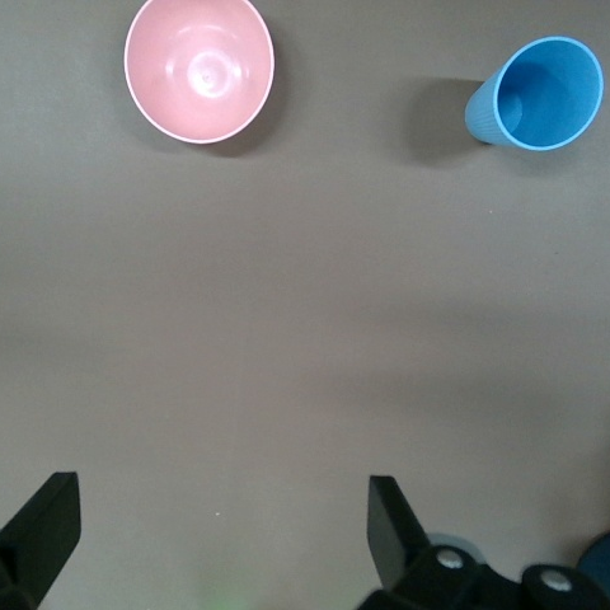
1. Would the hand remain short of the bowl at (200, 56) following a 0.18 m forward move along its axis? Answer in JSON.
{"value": true}
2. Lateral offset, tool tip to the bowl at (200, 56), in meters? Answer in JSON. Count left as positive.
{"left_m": 0.045}
